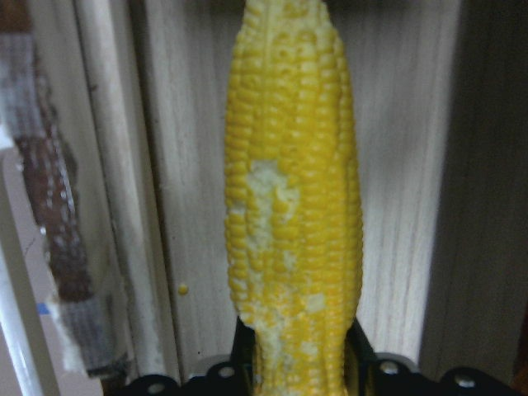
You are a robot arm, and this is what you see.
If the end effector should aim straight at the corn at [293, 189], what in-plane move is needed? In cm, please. 0.4 cm to the left / 6.6 cm up.
